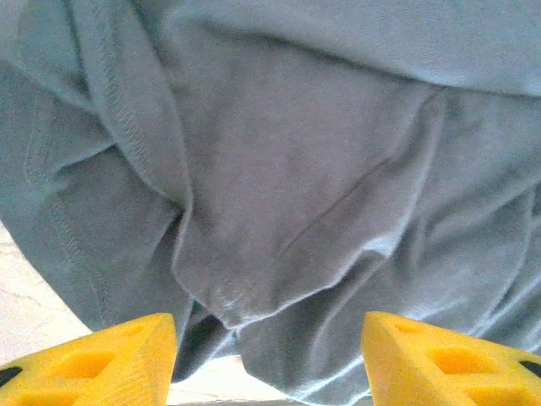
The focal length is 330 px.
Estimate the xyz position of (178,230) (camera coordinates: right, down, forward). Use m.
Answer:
(-0.038, 0.012, 0.147)

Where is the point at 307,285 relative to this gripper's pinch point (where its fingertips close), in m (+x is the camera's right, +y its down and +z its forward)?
(0.018, 0.001, 0.053)

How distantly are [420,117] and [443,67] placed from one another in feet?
0.075

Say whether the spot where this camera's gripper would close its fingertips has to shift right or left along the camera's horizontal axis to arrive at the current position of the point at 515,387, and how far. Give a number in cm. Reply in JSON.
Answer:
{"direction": "right", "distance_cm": 4.2}

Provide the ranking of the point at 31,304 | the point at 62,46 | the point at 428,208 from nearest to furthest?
the point at 62,46 → the point at 31,304 → the point at 428,208

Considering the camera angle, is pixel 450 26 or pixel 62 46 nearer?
pixel 62 46

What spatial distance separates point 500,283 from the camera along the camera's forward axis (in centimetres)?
17.6

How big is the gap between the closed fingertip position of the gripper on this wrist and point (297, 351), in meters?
0.098

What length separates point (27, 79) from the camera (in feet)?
0.382

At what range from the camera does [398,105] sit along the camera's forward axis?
0.498 feet

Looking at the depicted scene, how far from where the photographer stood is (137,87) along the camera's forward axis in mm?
128

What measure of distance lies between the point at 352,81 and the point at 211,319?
131 millimetres

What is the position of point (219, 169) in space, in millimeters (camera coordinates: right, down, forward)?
(-21, -15, 148)

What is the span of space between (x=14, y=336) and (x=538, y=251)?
26.4cm

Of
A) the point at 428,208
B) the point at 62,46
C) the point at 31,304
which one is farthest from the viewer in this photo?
the point at 428,208

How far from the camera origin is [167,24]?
125mm

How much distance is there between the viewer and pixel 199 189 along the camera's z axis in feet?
0.485

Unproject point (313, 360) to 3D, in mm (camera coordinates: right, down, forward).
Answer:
(25, 83, 175)

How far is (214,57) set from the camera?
0.134m

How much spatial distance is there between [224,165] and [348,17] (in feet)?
0.254

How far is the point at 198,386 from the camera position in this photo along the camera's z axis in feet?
0.590

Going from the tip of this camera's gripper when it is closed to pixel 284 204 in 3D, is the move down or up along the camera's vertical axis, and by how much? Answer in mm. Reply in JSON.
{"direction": "up", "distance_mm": 35}

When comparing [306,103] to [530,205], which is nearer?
[306,103]

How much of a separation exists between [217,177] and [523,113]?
0.161 m

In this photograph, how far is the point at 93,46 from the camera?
119 mm

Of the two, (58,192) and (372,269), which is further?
(372,269)

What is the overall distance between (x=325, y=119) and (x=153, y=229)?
9.2cm
